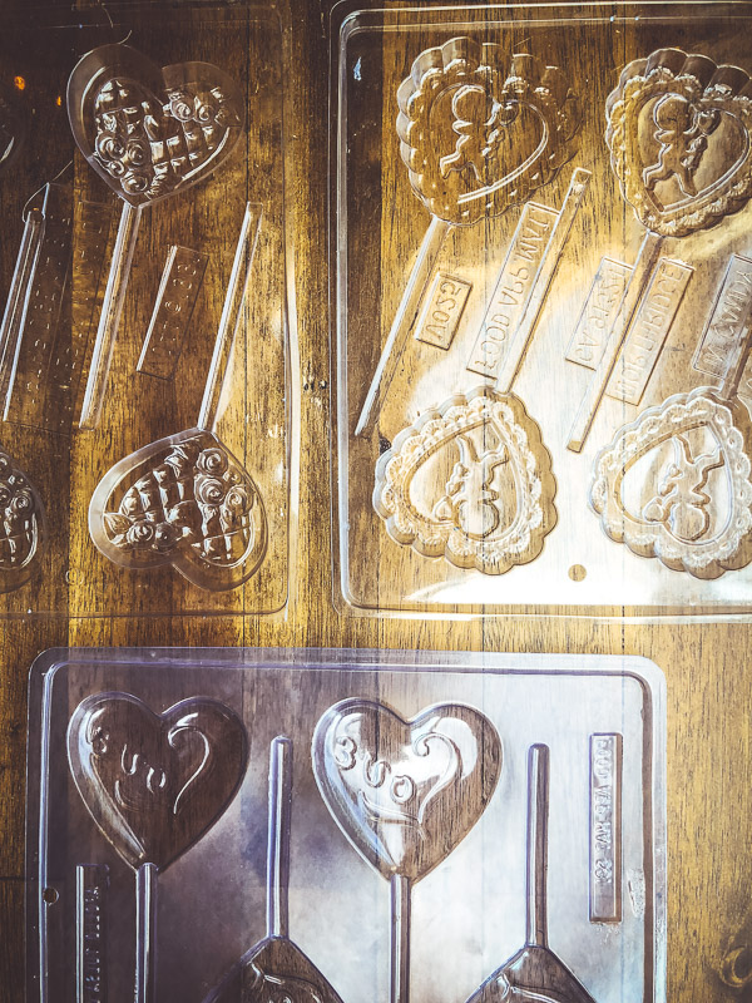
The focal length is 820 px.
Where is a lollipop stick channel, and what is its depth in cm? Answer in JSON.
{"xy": [229, 315], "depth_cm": 28.4}
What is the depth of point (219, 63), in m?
0.284
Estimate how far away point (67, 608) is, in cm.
28.8
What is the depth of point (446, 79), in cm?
27.9
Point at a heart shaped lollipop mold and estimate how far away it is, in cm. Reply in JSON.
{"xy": [405, 780], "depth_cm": 27.9}
